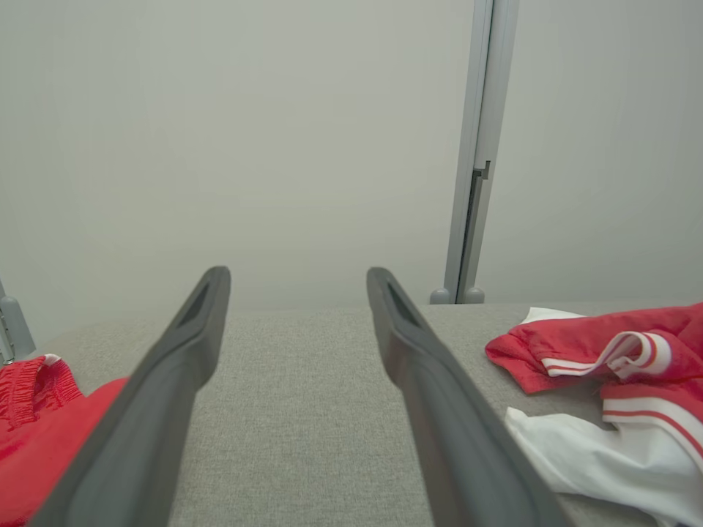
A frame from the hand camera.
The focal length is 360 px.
> Which sits in front relative to the camera, the spot at pixel (223, 378) or the spot at pixel (659, 370)?
The spot at pixel (659, 370)
> Which sits in front relative to the camera, the spot at pixel (28, 65) or the spot at pixel (212, 330)?
The spot at pixel (212, 330)
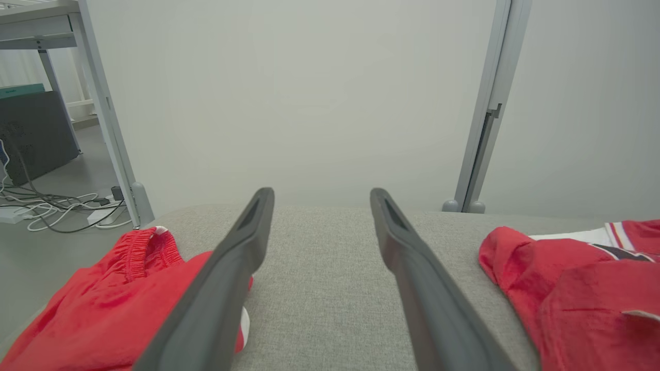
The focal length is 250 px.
> Which sits in front relative to the camera, the spot at pixel (251, 129) or the spot at pixel (436, 83)?
The spot at pixel (436, 83)
> Which sits in front relative to the camera, the spot at pixel (413, 62) or the spot at pixel (325, 315)?
The spot at pixel (325, 315)
